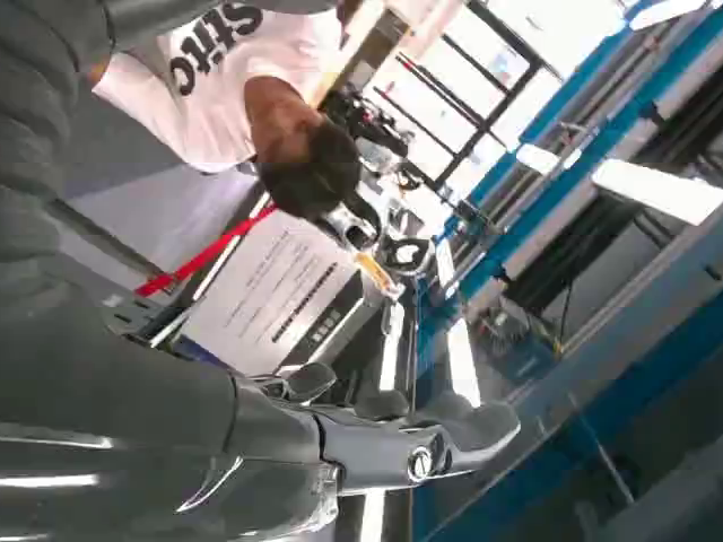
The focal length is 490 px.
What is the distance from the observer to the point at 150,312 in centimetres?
151.9

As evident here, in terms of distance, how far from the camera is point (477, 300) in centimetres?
478.1

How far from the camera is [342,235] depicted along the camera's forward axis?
78.17 inches

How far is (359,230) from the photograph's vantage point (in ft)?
6.568

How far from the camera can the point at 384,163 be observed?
14.432 ft
